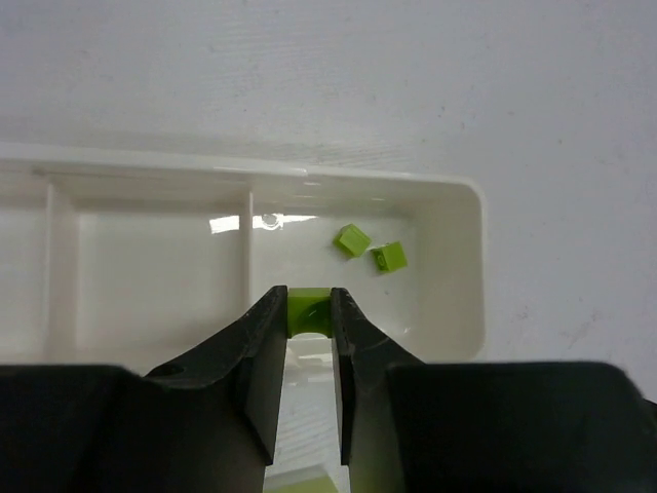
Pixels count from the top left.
Towing the lime green lego at <309, 303> and the square lime brick at <388, 256> away from the lens together, is the lime green lego at <309, 303> the trailing one? yes
If both were identical tools, which would look larger to this wrist camera, the lime green lego at <309, 303> or the square lime brick at <388, 256>? the lime green lego
